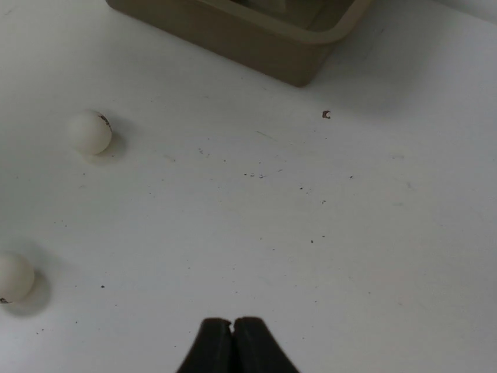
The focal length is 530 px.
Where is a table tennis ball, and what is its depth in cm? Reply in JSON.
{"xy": [7, 270], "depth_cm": 40.6}
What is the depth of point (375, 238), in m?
0.450
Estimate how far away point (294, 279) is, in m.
0.435
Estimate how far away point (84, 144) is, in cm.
47.3
